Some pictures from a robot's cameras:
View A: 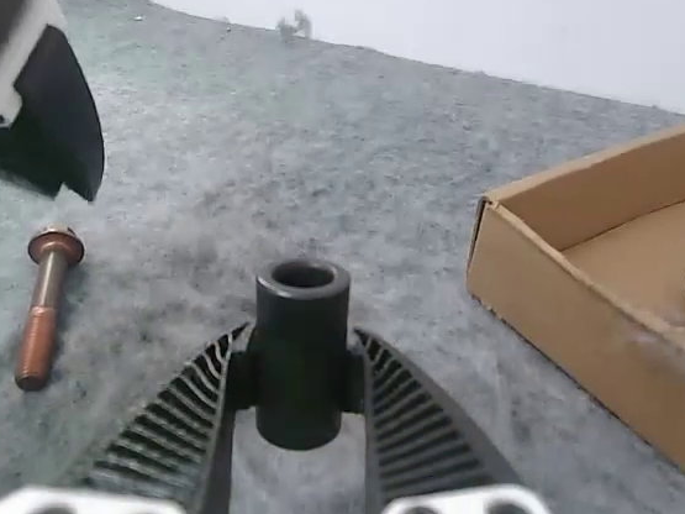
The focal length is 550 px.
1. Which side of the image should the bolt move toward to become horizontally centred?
Right.
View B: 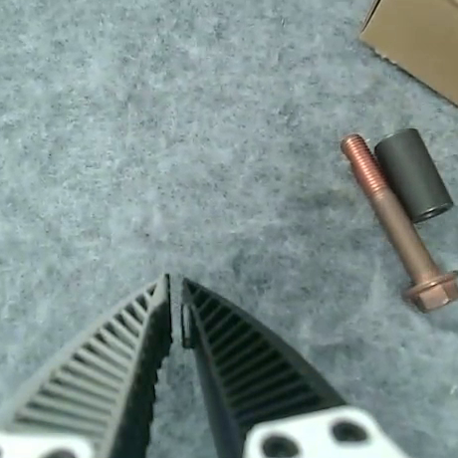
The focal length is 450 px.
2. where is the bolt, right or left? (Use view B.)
Right.
